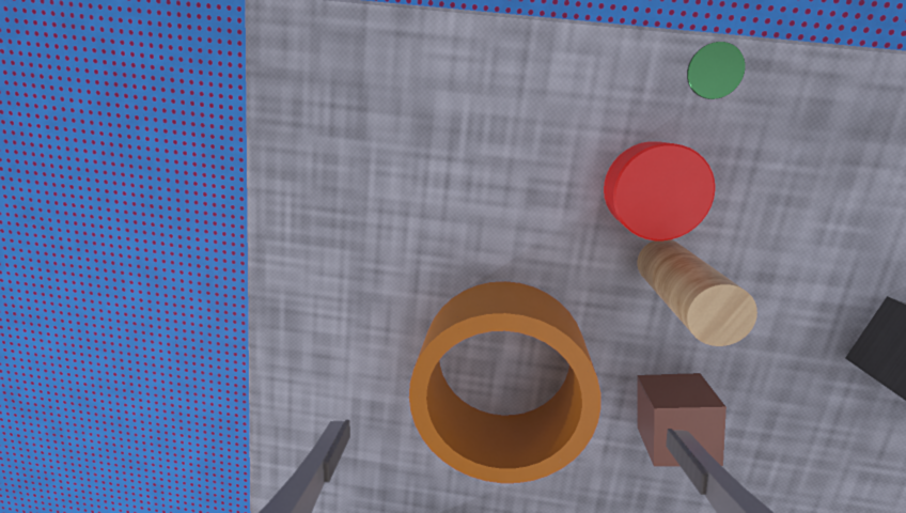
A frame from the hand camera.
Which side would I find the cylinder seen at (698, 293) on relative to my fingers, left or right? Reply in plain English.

With the gripper as reference, the cylinder seen at (698, 293) sits to the right.

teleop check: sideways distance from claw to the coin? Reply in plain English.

Measured sideways from the fingers, the position of the coin is 107 millimetres to the right.

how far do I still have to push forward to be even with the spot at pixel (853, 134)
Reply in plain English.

Ignoring sideways offset, the spot at pixel (853, 134) is ahead of the fingertips along the gripper's pointing direction by 134 millimetres.

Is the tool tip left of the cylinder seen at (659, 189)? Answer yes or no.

Yes

